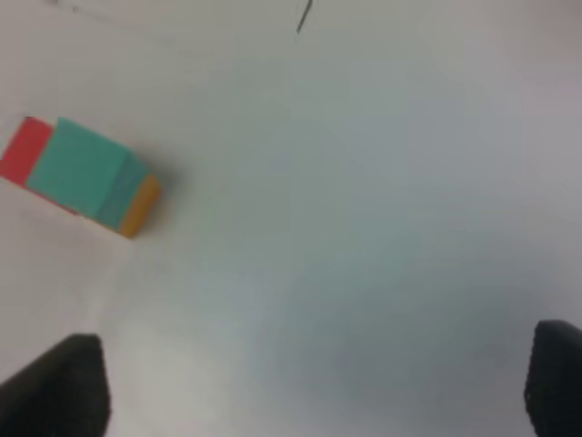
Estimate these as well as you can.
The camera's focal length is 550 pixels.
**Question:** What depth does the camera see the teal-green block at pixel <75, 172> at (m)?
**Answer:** About 0.295 m.

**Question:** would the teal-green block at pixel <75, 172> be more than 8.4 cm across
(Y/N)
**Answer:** N.

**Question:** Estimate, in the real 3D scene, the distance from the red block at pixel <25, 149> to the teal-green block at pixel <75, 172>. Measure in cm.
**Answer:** About 6.0 cm.

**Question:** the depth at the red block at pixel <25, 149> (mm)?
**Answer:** About 332 mm.

